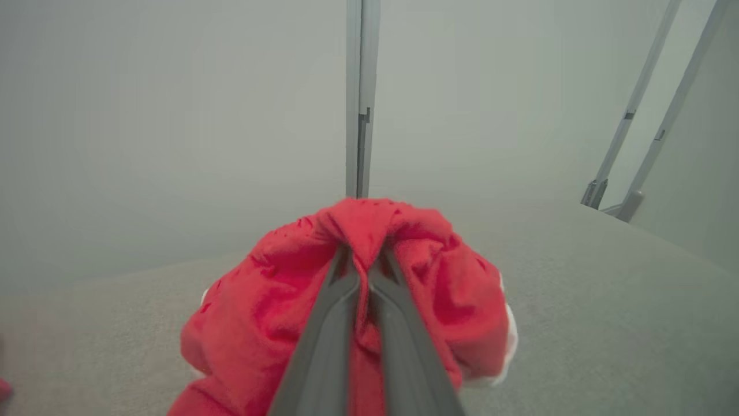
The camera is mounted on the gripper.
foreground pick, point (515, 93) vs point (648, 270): point (648, 270)
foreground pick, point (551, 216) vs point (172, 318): point (172, 318)
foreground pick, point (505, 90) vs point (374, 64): point (374, 64)
